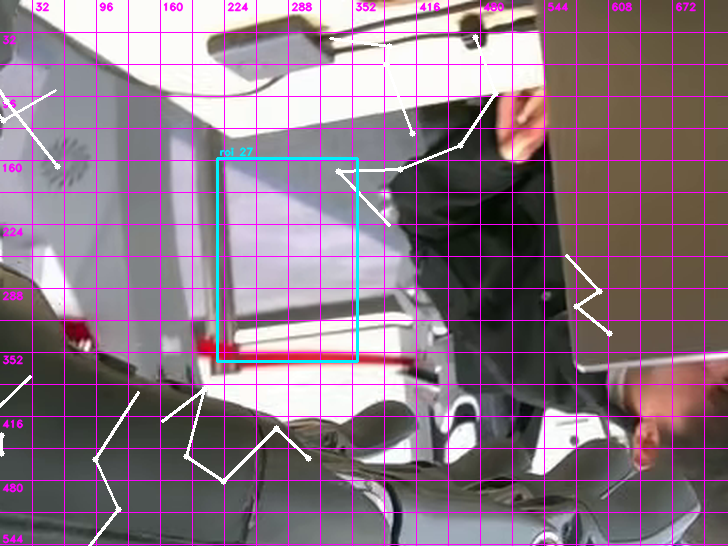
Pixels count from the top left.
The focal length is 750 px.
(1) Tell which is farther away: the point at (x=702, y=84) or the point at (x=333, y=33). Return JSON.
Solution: {"answer": "point at (x=333, y=33)"}
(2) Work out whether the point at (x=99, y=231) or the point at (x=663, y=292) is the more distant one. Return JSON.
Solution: {"answer": "point at (x=99, y=231)"}
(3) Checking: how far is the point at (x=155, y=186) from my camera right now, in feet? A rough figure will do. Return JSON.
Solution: {"answer_ft": 5}
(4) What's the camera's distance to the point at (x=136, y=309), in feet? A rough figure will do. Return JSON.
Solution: {"answer_ft": 4}
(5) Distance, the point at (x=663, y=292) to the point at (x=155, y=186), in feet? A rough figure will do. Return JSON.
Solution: {"answer_ft": 4}
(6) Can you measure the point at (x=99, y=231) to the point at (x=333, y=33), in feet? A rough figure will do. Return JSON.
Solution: {"answer_ft": 3}
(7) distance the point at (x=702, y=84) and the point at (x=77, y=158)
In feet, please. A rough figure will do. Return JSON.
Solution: {"answer_ft": 4}
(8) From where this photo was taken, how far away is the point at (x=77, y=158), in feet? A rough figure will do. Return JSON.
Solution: {"answer_ft": 5}
